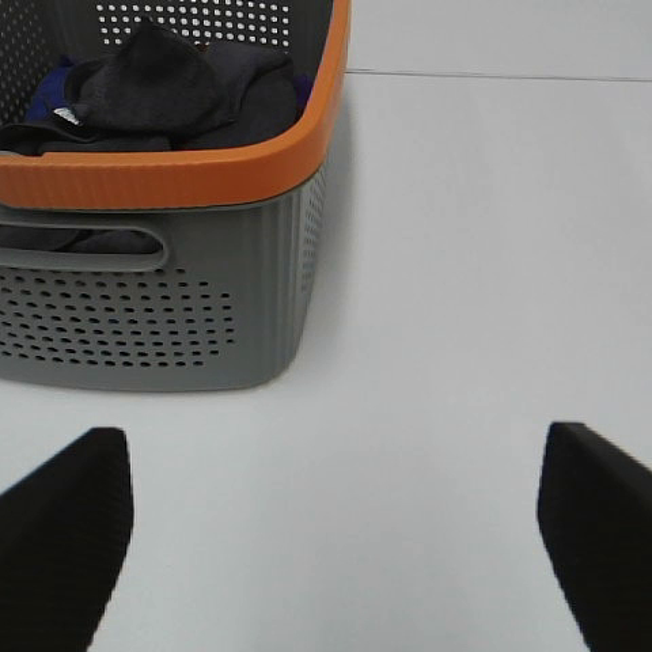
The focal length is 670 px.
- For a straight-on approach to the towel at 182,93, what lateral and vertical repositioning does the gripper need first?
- left: 0.095 m, then up: 0.040 m
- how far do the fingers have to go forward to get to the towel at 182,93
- around 0.364 m
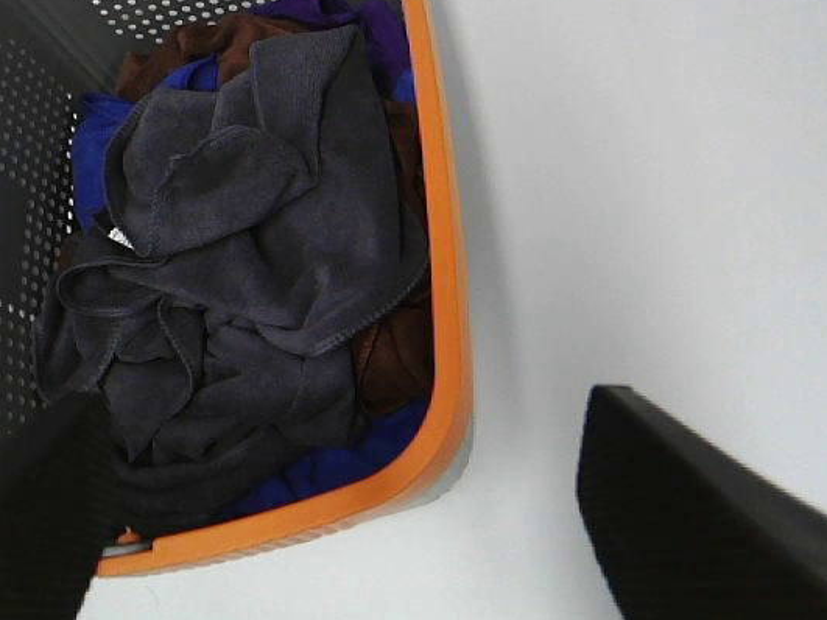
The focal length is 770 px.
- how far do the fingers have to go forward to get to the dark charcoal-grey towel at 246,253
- around 0.279 m
